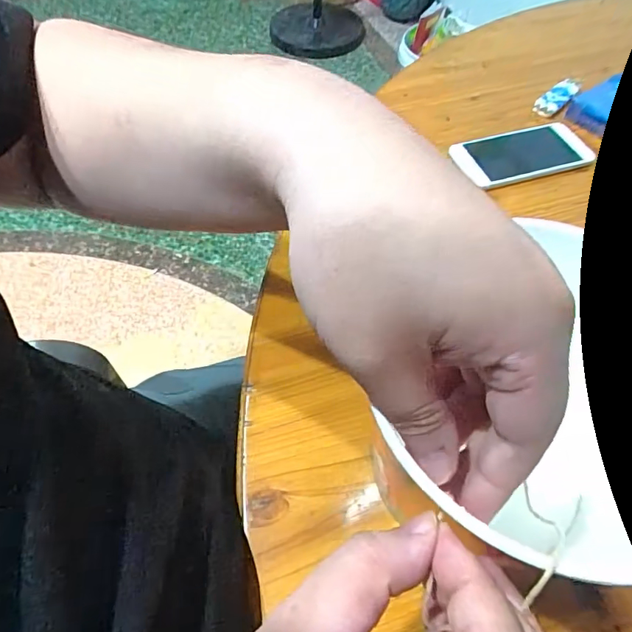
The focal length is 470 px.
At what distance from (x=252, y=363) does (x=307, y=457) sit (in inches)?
3.16

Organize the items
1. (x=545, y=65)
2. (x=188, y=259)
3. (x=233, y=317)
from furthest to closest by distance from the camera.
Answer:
1. (x=188, y=259)
2. (x=233, y=317)
3. (x=545, y=65)

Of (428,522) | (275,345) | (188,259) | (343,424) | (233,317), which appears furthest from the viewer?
(188,259)

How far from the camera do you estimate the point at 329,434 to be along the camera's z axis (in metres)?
0.319

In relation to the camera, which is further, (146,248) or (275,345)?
(146,248)

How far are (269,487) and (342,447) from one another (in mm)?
54

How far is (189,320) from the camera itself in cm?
127.6

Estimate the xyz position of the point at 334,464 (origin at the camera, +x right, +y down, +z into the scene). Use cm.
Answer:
(1.2, 9.7, 30.7)

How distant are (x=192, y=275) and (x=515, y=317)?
4.249 feet

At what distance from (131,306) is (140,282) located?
8.6 cm

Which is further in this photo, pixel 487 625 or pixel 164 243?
pixel 164 243

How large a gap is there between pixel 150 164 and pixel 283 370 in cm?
16.9

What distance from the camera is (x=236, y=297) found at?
4.278 ft

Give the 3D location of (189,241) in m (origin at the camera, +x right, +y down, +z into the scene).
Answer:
(-0.383, -0.224, 1.429)

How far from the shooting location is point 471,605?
0.473 ft

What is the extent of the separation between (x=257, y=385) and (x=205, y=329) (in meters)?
0.952

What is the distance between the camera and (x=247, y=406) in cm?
32.7

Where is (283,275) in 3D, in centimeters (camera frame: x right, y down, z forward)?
(-2.7, -3.4, 39.5)

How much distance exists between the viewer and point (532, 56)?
1.822 ft

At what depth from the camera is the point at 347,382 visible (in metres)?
0.339

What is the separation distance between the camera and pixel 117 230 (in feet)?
4.709

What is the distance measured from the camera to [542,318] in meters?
0.137

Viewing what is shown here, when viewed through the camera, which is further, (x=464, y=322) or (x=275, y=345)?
(x=275, y=345)
